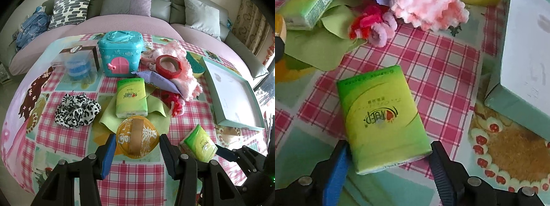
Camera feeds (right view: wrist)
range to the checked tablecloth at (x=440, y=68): 15.4 centimetres.
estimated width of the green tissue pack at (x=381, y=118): 4.5 centimetres.
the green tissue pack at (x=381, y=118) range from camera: 11.1 centimetres.
